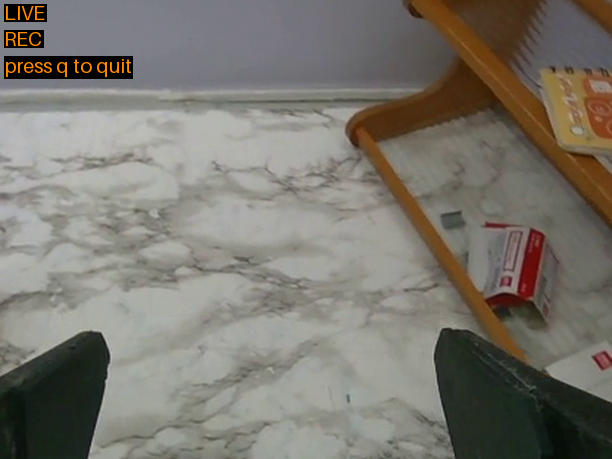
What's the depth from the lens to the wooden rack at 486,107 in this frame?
The depth is 628 mm.
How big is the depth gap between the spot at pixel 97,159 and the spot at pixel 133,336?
Around 121 mm, I think.
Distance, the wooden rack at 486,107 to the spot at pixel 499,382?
Approximately 569 mm.
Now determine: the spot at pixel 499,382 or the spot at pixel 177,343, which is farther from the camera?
It would be the spot at pixel 177,343.
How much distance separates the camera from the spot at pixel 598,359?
It's about 417 mm away.
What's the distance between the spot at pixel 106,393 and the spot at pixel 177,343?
Best guess: 66 mm.
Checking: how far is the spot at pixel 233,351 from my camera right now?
Roughly 458 mm.
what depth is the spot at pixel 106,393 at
It's 432 mm away.
